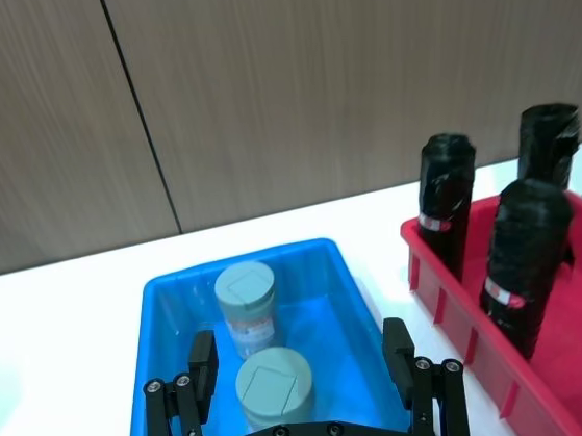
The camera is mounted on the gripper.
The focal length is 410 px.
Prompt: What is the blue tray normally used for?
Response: storage

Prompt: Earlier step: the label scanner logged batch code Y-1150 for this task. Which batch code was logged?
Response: The logged batch code was Y-1150.

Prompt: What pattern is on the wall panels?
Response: fine wood-like grain

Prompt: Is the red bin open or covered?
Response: open

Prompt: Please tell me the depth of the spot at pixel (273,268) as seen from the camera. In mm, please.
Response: ~379 millimetres

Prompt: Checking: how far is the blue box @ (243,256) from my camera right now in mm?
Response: ~378 millimetres

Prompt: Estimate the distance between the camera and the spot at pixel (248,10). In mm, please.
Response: ~408 millimetres

